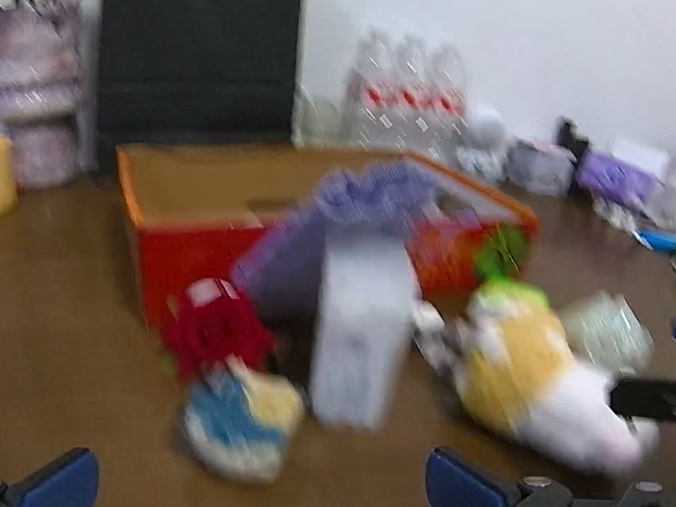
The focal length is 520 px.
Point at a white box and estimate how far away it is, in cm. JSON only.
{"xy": [359, 333], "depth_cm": 22.8}
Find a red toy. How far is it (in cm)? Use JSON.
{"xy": [214, 333], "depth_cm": 27.6}
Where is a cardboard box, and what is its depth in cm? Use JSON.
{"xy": [197, 257], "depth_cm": 31.0}
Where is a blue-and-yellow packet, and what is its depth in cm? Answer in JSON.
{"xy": [242, 426], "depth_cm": 23.0}
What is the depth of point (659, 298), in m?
0.450
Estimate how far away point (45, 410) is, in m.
0.258
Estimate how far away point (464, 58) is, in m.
0.727
